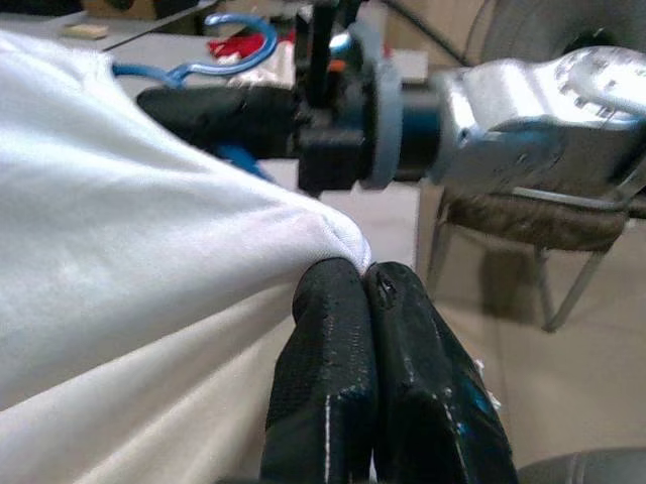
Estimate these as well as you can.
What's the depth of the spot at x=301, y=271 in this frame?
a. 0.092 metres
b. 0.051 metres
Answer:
a.
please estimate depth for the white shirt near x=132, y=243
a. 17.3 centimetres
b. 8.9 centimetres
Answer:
b.
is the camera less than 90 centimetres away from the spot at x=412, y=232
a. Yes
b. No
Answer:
a.
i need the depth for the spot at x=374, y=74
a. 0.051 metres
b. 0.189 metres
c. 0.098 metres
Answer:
b.
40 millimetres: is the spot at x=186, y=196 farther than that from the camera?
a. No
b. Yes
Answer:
b.
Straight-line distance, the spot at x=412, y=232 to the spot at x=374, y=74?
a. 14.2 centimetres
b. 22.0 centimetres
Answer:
b.
